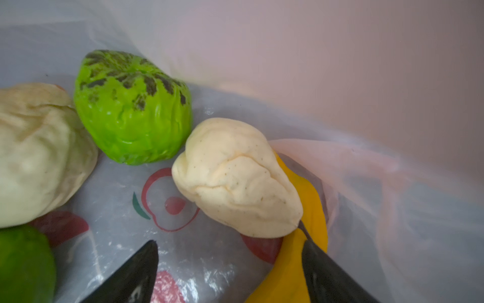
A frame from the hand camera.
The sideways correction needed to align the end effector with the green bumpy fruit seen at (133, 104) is 5.1 centimeters left.
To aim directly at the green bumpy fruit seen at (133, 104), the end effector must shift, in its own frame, up.
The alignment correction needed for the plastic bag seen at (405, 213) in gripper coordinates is 16.0 centimeters right and 2.9 centimeters down.
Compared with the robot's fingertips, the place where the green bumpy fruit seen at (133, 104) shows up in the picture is higher.
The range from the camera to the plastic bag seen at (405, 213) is 15.4 centimeters.
